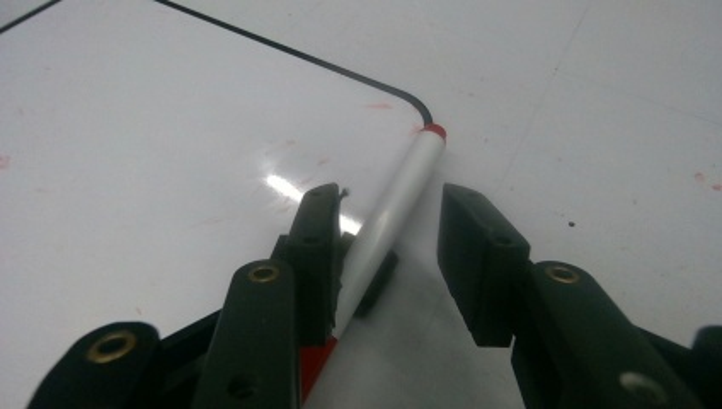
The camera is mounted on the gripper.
Compute the depth of the white marker in camera coordinates. I need it in mm. Roughly is fine. Number only. If it isn't there, say "N/A".
=> 112
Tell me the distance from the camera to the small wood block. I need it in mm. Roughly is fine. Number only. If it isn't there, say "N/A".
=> N/A
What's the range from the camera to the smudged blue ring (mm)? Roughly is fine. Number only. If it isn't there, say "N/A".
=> N/A
